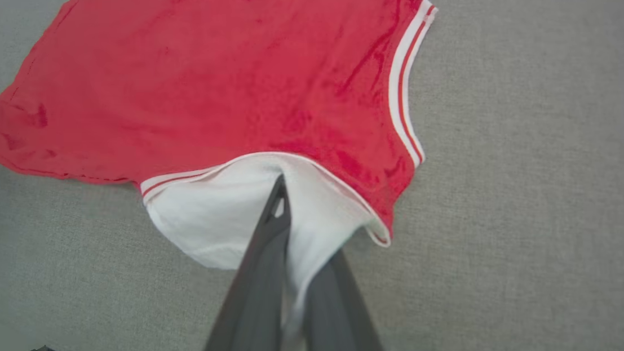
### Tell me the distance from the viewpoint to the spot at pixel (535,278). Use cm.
17.8 centimeters

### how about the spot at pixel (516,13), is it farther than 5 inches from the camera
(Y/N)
Y

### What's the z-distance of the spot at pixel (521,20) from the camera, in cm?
23.6 centimeters

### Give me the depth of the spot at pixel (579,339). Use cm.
16.8 centimeters

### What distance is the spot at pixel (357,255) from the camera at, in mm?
191 millimeters

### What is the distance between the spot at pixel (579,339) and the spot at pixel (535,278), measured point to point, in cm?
4.2 centimeters

